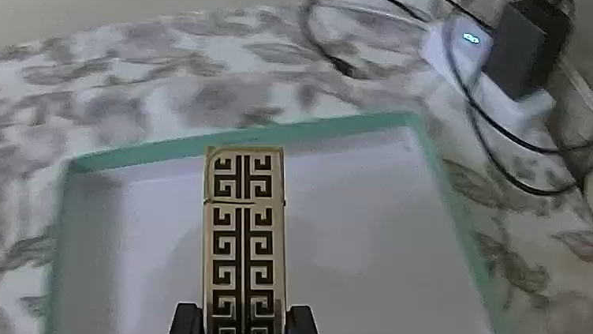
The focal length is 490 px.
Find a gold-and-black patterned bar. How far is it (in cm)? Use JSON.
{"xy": [244, 195], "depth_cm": 12.2}
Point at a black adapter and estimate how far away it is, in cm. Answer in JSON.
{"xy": [533, 31], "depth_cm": 25.9}
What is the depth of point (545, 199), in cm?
28.5
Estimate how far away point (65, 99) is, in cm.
38.0
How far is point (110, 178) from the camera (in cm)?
31.6
